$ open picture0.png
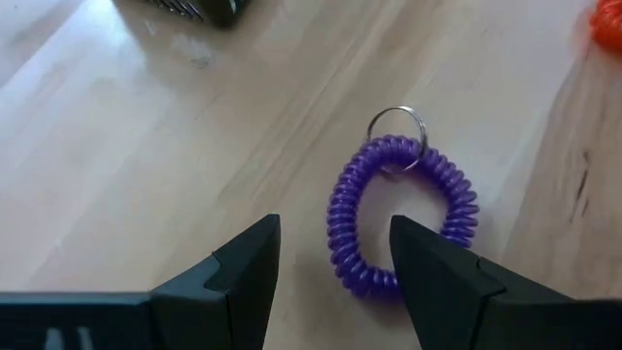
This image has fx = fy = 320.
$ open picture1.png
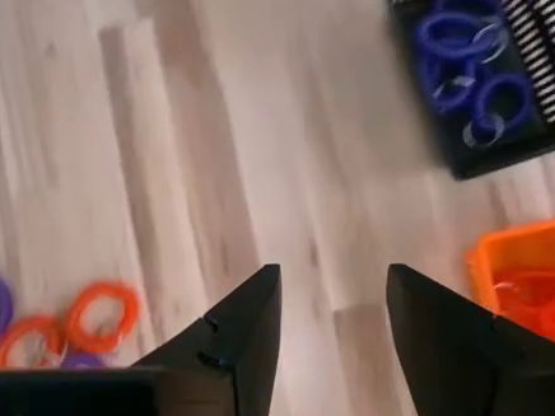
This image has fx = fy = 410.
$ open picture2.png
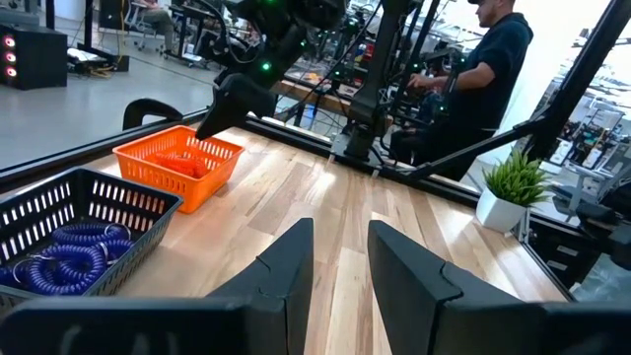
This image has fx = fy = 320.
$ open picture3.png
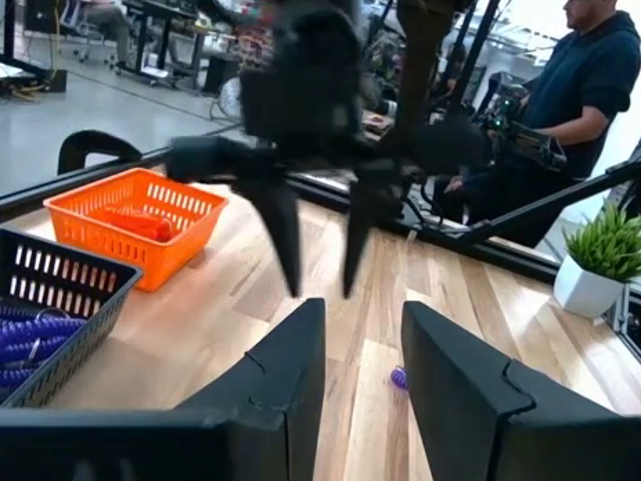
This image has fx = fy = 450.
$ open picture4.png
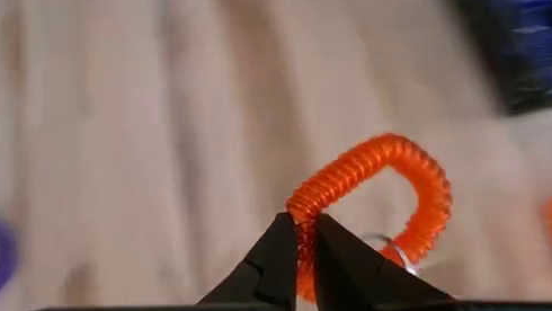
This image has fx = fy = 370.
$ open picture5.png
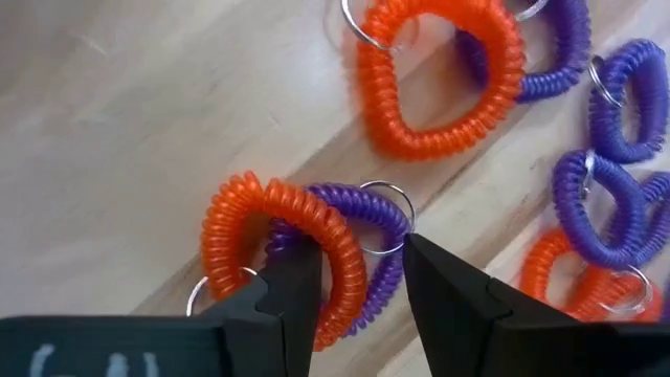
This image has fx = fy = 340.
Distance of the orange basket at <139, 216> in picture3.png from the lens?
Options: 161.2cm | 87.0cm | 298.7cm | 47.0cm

47.0cm

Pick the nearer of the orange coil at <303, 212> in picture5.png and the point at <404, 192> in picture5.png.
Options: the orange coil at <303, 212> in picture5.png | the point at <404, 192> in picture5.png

the orange coil at <303, 212> in picture5.png

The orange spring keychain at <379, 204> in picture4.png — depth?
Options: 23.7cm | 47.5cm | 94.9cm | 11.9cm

23.7cm

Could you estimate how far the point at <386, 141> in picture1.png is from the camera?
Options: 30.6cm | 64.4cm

30.6cm

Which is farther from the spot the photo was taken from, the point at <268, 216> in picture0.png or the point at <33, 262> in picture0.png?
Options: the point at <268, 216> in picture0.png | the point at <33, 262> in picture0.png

the point at <33, 262> in picture0.png

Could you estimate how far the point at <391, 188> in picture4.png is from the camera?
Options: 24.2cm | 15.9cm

24.2cm

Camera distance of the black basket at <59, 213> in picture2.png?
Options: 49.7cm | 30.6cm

30.6cm

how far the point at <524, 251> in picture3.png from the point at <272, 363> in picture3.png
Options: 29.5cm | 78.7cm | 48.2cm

78.7cm

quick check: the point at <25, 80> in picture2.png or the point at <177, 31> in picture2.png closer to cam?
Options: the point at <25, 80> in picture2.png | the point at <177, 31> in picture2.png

the point at <25, 80> in picture2.png

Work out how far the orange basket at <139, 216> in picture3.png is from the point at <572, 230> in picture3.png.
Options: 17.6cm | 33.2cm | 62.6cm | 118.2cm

62.6cm

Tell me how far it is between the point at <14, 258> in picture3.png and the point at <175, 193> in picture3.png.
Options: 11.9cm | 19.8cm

19.8cm

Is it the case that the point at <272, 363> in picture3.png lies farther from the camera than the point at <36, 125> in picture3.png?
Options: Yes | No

No

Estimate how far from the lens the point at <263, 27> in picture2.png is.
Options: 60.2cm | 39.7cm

39.7cm

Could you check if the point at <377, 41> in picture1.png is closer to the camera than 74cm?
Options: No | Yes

Yes

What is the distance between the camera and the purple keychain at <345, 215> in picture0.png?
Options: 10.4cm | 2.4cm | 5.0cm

10.4cm

